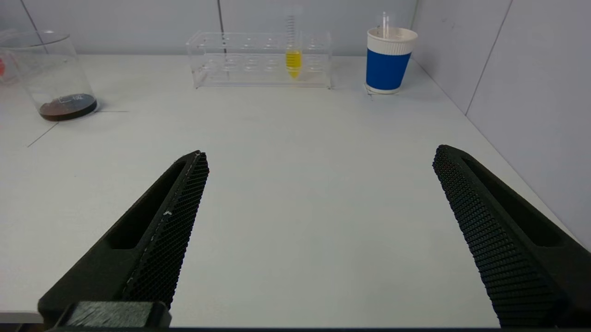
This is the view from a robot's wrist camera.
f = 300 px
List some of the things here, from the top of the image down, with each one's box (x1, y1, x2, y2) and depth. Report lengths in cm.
- tube with yellow liquid: [285, 12, 302, 80]; 49.9 cm
- clear plastic tube: [376, 12, 397, 39]; 48.9 cm
- blue white paper cup: [366, 28, 418, 94]; 46.2 cm
- clear plastic cup: [0, 31, 98, 121]; 38.5 cm
- clear test tube rack: [186, 32, 332, 89]; 55.5 cm

